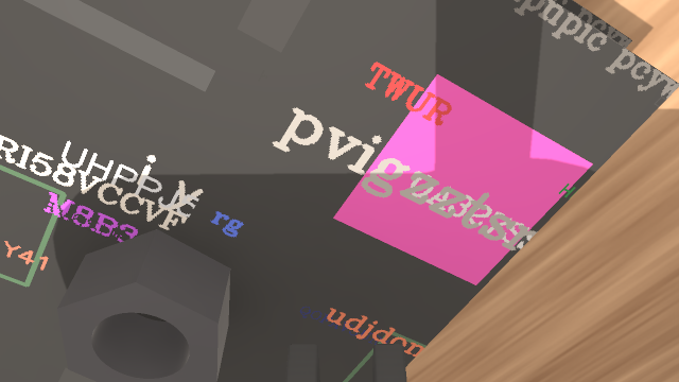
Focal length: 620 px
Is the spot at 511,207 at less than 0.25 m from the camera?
yes
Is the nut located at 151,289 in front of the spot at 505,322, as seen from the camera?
yes
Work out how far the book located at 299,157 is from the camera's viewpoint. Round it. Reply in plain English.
The book located at 299,157 sits about 0.12 m away.
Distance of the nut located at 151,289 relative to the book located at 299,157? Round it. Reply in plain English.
The distance is about 0.04 m.
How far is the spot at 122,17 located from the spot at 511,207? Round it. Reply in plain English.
It's about 0.08 m.
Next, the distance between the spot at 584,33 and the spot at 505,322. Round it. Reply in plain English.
Around 0.10 m, point to point.
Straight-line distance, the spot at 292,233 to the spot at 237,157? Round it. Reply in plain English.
Roughly 0.02 m.
